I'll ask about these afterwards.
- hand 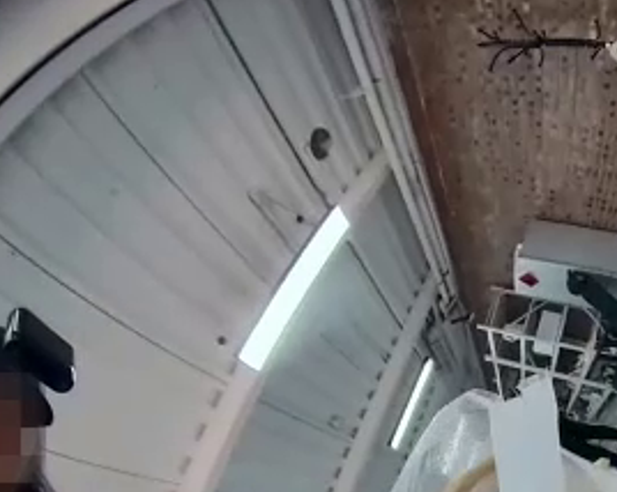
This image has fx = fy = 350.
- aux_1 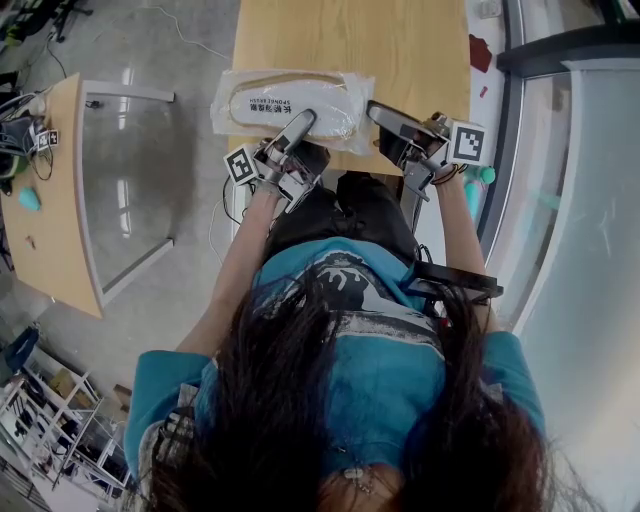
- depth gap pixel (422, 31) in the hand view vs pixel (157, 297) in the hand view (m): 0.4
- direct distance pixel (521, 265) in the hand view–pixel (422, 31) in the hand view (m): 2.0
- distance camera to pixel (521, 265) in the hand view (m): 2.6
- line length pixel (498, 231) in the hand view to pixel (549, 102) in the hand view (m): 1.5
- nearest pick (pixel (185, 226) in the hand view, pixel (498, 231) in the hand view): pixel (185, 226) in the hand view
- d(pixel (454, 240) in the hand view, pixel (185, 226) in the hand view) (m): 2.9
